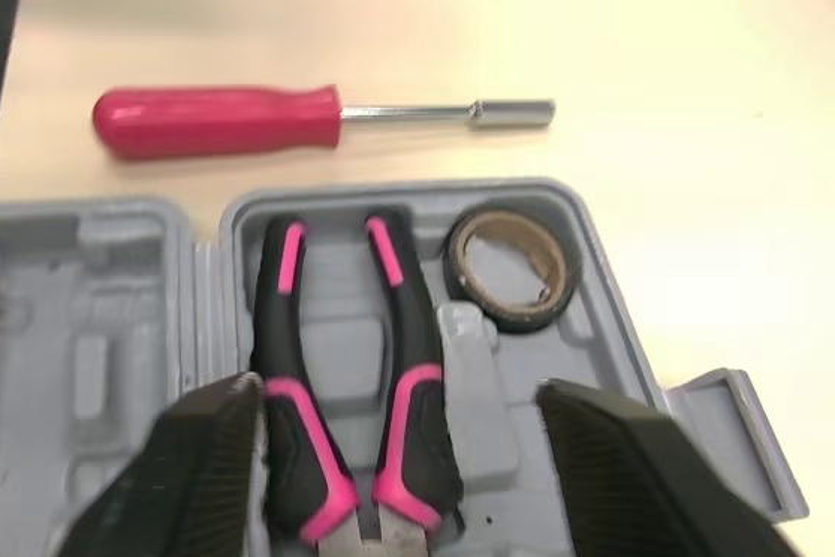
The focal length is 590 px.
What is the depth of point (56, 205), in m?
0.18
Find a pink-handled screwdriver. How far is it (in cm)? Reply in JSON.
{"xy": [144, 123], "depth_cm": 20.2}
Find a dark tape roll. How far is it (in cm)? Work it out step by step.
Position in the image: (554, 256)
Opposite edges: (450, 235), (566, 303)
Size in pixels = √((566 - 450)² + (303 - 235)²) = 134 px
Actual size ≈ 4.3 cm
Depth = focal length × actual size / size in pixels = 590 × 4.3 / 134 = 18.9 cm
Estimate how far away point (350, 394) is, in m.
0.17
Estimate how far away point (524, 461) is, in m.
0.16
